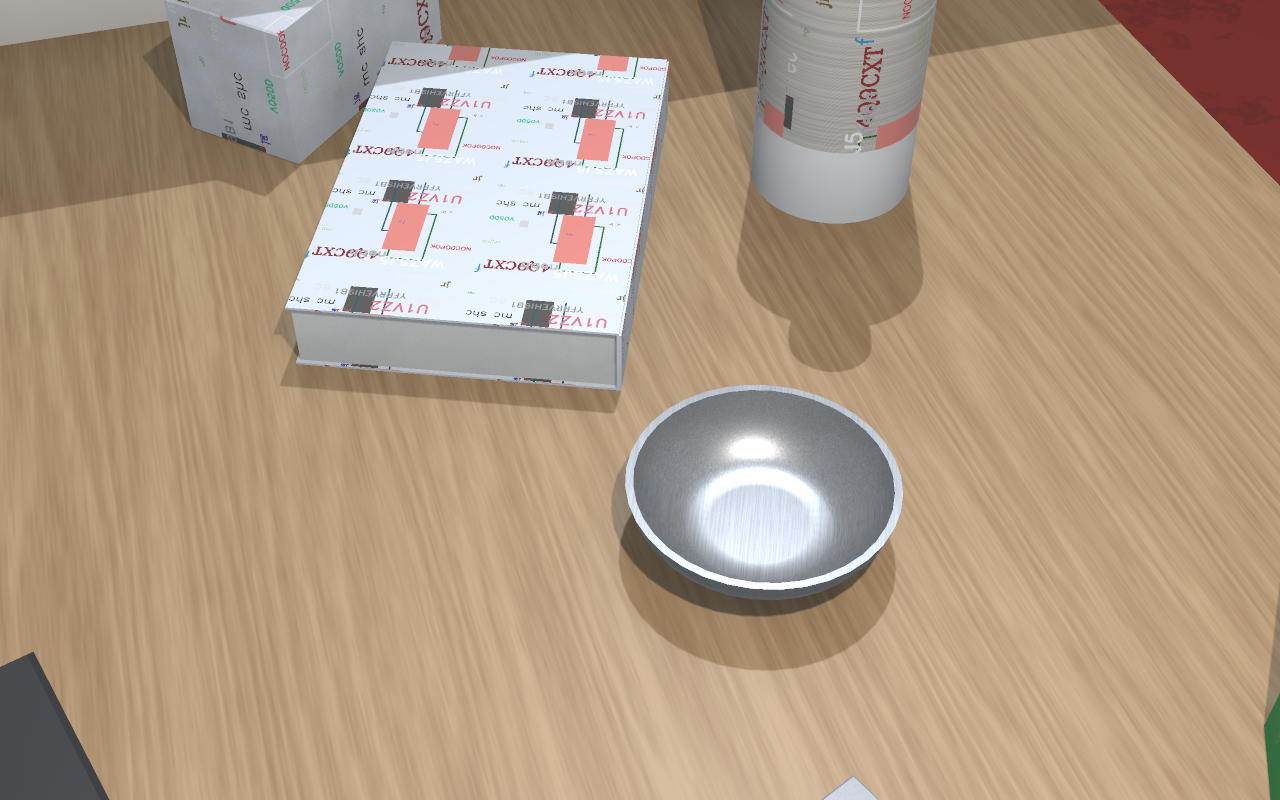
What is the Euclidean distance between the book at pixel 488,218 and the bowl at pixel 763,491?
Straight line: 17.8 centimeters.
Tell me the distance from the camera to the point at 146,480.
The depth is 63.4 centimeters.
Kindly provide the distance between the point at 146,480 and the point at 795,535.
Roughly 25.5 centimeters in a straight line.
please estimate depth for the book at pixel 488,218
It's roughly 70.2 centimeters from the lens.
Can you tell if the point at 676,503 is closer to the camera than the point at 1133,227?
yes
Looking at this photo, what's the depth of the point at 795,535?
That's 61.1 centimeters.
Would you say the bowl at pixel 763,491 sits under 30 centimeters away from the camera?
no
